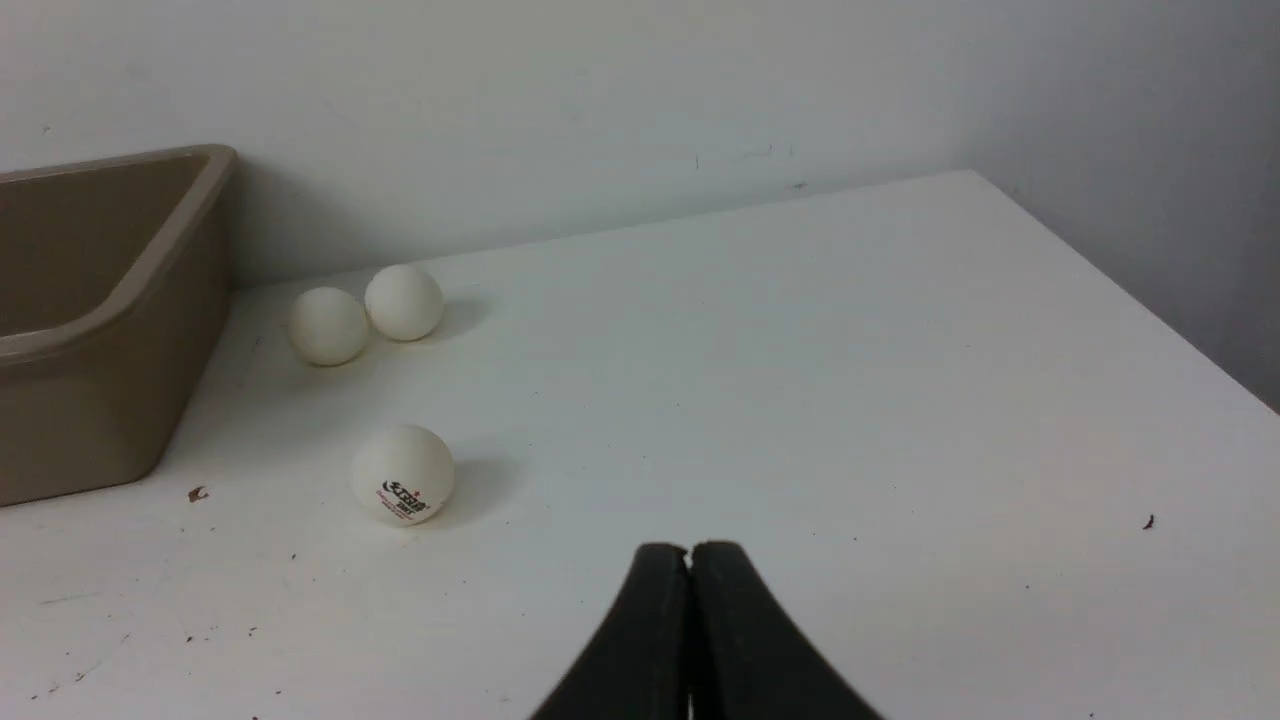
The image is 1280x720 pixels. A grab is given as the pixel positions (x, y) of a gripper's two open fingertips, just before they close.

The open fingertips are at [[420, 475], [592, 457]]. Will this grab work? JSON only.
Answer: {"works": false, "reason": "finger_hits_object"}

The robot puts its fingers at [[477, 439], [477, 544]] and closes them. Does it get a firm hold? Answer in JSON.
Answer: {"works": false, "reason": "slips"}

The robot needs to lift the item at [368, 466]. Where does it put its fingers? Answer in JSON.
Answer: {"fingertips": [[318, 510], [497, 492]]}

